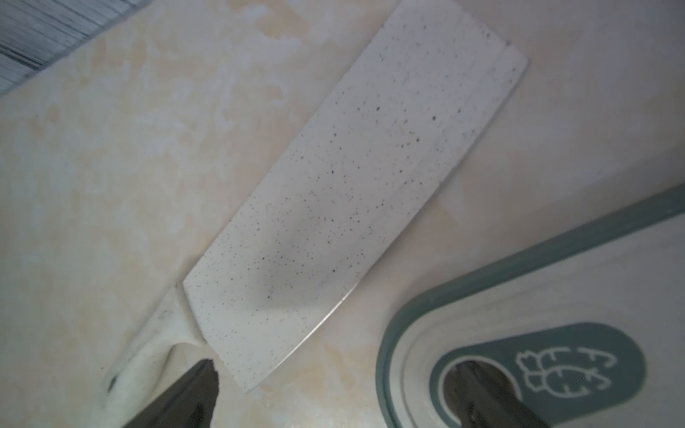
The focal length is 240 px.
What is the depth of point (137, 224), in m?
0.169
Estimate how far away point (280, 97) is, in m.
0.127
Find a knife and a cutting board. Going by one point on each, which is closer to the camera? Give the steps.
Knife: at (352, 185), depth ≈ 11.5 cm
Cutting board: at (556, 281), depth ≈ 9.0 cm
Comparison: 9.0 < 11.5
Closer to the camera: cutting board
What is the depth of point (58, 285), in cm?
20.4
